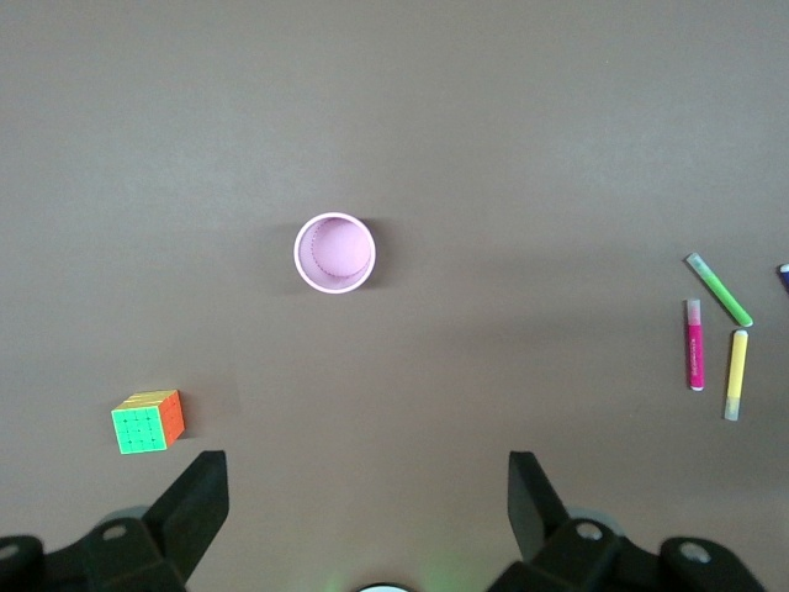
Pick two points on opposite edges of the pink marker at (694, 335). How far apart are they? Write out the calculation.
Real size ≈ 13.0 cm
Opposite edges: (694, 300), (696, 390)
Size in the image = √((696 − 694)² + (390 − 300)²) = 90 px
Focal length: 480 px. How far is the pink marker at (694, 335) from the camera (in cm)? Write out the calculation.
Depth = focal length × real size / size in the image = 480 × 13.0 / 90 = 69.3 cm
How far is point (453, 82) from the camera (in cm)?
59.7
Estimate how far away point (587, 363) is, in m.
0.670
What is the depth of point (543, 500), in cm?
12.0
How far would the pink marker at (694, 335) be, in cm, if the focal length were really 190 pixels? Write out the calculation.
Depth = focal length × real size / size in the image = 190 × 13.0 / 90 = 27.4 cm
